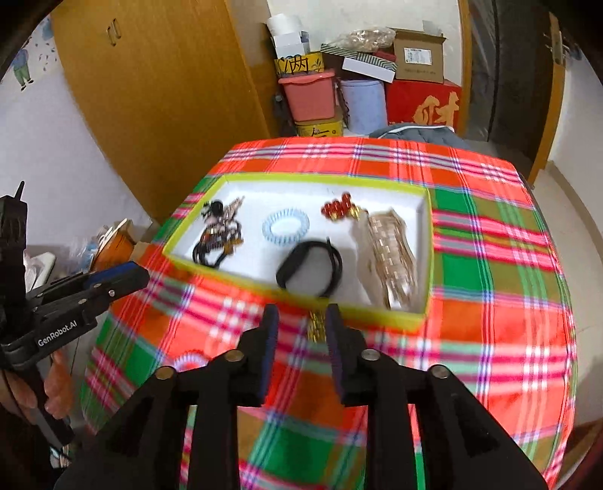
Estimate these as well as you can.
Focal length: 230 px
### Check the photo: how much farther is point <101, 262> than point <231, 331>? Round it. Tell me briefly.
Approximately 0.41 m.

### What depth does the camera see point <349, 233> at? Round it. Tell me briefly.
Approximately 0.24 m.

### At what distance from the camera does point <118, 192> appear? Round it. Tell me briefly.
About 0.88 m.

### From the camera's point of view, which is nearer: point <181, 151> or the plaid table at <490, 301>? Tell me briefly.
It looks like the plaid table at <490, 301> is nearer.

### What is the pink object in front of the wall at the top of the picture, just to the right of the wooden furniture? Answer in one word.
bucket

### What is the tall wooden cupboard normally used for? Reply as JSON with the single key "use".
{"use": "storing things"}

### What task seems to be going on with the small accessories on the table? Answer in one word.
sorting

